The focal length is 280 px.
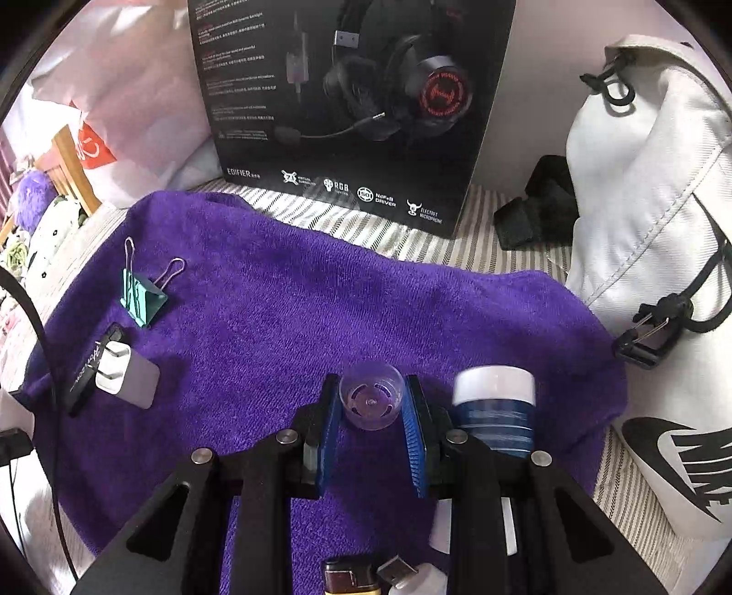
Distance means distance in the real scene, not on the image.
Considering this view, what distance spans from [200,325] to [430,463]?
0.139m

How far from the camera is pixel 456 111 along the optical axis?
0.112 meters

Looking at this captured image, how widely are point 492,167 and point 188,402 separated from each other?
28.2cm

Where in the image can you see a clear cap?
(372,402)

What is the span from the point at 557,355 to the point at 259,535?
12.7 cm

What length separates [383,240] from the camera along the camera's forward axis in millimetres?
185

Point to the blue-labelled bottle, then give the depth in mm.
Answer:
[497, 412], 91 mm

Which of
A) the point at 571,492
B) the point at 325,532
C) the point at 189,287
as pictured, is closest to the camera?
the point at 571,492

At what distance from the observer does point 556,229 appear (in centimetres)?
17.3

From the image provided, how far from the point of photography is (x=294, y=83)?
4.90 inches

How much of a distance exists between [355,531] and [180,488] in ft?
0.251

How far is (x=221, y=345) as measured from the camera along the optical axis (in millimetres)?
135

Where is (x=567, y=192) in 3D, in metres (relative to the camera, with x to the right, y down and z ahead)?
(0.149, -0.090, 0.162)

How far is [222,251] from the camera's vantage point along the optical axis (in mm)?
155

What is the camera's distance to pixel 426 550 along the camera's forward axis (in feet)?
0.288

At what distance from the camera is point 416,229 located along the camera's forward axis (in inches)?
7.54

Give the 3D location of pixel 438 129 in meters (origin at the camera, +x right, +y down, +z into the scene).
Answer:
(0.036, -0.098, 0.125)

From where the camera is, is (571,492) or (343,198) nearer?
(571,492)

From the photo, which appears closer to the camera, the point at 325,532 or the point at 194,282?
the point at 325,532
